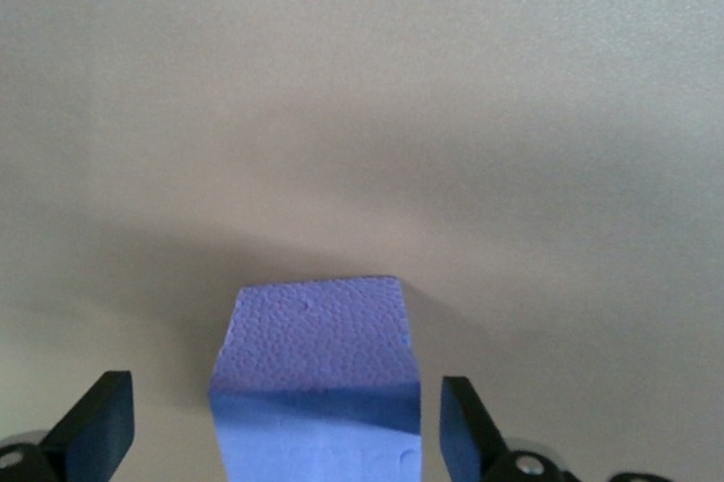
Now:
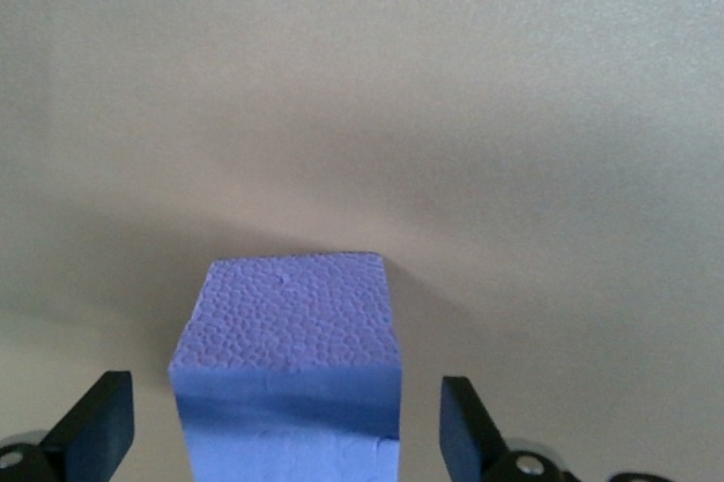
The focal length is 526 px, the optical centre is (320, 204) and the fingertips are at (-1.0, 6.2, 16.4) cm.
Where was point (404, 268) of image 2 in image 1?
[421, 289]
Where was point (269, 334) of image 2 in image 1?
[297, 357]
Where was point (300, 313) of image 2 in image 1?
[325, 337]
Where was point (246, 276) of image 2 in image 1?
[273, 302]
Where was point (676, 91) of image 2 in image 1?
[676, 92]
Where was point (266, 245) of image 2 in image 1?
[291, 271]
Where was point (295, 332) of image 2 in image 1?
[321, 355]
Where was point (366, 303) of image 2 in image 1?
[386, 325]
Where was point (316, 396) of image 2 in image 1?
[342, 414]
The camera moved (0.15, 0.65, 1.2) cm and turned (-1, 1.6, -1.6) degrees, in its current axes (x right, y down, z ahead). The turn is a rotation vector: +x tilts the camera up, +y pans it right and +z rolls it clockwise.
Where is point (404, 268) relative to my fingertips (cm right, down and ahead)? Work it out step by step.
Same point in image 1: (421, 289)
Lens distortion: small
Without the rotation = (421, 289) rotated by (1, -1.6, 1.6) degrees = (403, 282)
Shift in y = 282 - 268 = 14 px
Pixels from centre = 282 - 204 = 78 px
Depth = (focal length * move down - pixels from centre * move ahead) / shift = (526 * 0.65 - 78 * 1.2) / 14 = (341.9 - 93.6) / 14 = 248.3 / 14 = 17.7 cm
Right of the camera = (x - centre x) * depth / focal length = (404 - 320) * 17.7 / 526 = 2.8 cm
Down from the camera = (y - centre y) * depth / focal length = (268 - 204) * 17.7 / 526 = 2.2 cm
From the fingertips = (right, down, depth) - fingertips = (2.8, 2.2, 17.7) - (-1.0, 6.2, 16.4) = (3.8, -4.0, 1.3) cm
Would closing now pinch that exact spot? no
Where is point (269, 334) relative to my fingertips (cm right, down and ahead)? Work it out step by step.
Same point in image 1: (297, 357)
Lens distortion: small, but the shift is too small to rely on once the turn is undone
Estimated depth ~ 14.5 cm
Right of the camera = (x - centre x) * depth / focal length = (269 - 320) * 14.5 / 526 = -1.4 cm
Down from the camera = (y - centre y) * depth / focal length = (334 - 204) * 14.5 / 526 = 3.6 cm
From the fingertips = (right, down, depth) - fingertips = (-1.4, 3.6, 14.5) - (-1.0, 6.2, 16.4) = (-0.4, -2.6, -1.9) cm
Would closing now pinch that exact spot? no
